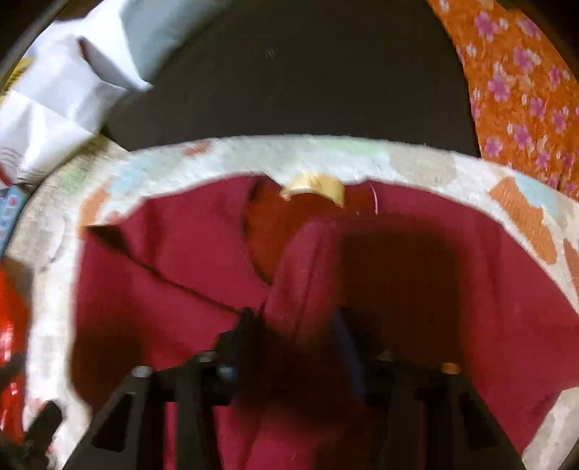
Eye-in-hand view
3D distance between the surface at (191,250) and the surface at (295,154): 13.3 centimeters
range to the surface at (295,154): 21.3 centimeters
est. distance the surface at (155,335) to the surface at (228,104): 25.8 centimeters
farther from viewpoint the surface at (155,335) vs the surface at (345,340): the surface at (155,335)
